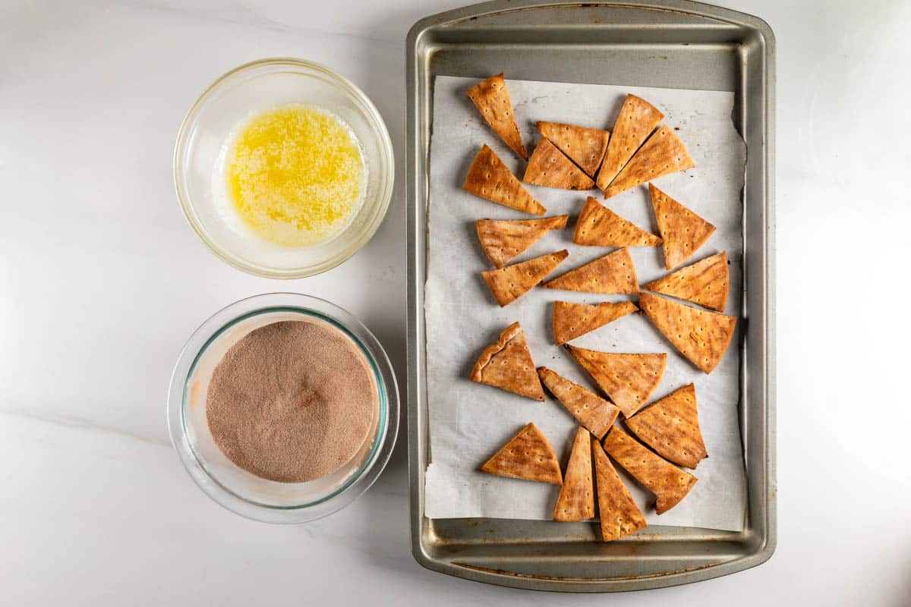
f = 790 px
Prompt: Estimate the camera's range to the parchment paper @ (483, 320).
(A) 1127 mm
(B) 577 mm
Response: B

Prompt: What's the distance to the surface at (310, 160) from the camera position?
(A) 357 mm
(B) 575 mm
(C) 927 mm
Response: B

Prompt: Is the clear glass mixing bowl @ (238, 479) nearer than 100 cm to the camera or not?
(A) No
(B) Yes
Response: B

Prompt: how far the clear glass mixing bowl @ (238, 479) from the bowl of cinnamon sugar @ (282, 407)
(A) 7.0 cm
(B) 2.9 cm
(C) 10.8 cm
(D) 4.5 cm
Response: A

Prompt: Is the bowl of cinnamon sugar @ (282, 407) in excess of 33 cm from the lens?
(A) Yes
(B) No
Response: A

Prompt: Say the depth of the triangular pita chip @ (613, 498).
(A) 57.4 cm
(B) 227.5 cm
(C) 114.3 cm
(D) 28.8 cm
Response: A

